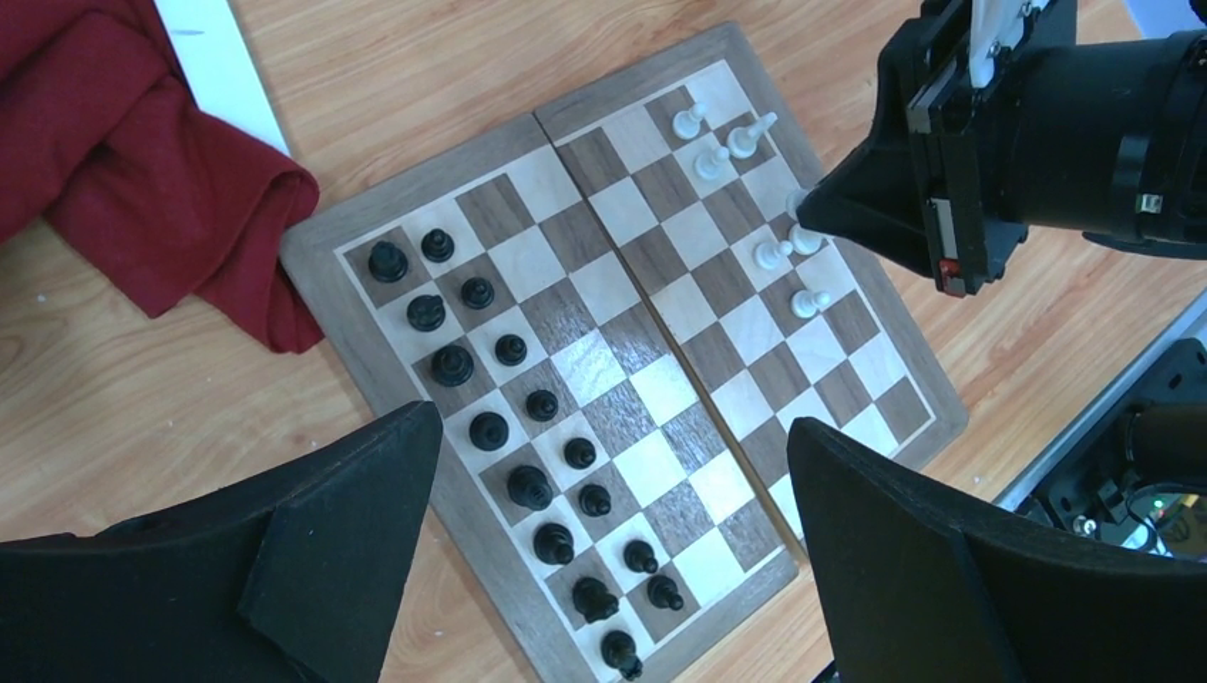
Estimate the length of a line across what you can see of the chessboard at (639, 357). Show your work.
Real size ≈ 28.7 cm
Edge pixels: (499, 126), (779, 589)
Size in the image = √((779 − 499)² + (589 − 126)²) = 541 px
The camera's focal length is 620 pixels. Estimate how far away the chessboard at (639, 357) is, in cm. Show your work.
Depth = focal length × real size ÷ size in the image = 620 × 28.7 ÷ 541 = 32.9 cm
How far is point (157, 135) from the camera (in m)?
0.27
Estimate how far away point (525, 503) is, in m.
0.28
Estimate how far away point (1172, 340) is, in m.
0.47
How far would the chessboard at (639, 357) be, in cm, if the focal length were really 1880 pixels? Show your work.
Depth = focal length × real size ÷ size in the image = 1880 × 28.7 ÷ 541 = 99.7 cm
